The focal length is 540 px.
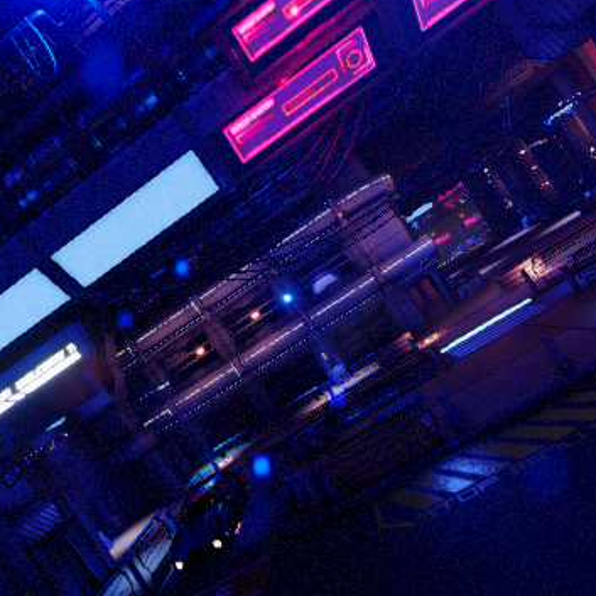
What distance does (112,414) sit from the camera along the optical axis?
30.0m

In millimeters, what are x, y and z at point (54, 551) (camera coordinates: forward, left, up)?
(17421, 8698, -9083)

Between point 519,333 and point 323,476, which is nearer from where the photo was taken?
point 323,476

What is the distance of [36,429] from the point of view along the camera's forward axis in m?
11.7

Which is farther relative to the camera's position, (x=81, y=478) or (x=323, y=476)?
(x=81, y=478)

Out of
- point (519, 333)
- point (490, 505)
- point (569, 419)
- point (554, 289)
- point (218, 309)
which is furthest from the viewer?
point (218, 309)

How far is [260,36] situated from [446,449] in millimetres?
10464

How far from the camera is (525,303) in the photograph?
24956 mm

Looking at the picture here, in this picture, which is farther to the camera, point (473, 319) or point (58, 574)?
point (473, 319)

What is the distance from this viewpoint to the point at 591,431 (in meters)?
10.8

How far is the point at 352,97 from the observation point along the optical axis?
14042mm

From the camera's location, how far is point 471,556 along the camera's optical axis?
8807 mm

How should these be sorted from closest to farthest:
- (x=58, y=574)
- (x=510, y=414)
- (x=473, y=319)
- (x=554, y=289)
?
(x=510, y=414), (x=58, y=574), (x=554, y=289), (x=473, y=319)

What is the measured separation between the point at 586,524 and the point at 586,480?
1258 mm

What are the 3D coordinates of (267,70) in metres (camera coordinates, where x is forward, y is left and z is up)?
(12.74, 0.80, 5.02)

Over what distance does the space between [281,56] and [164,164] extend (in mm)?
3541

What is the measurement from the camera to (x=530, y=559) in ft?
26.2

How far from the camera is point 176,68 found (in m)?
13.3

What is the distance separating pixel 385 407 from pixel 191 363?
17.3m

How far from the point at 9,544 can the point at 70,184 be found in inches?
452

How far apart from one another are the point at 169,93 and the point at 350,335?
74.2ft

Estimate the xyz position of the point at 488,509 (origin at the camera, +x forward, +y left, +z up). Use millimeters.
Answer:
(9976, -3337, -3839)

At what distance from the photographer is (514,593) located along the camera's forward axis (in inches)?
294
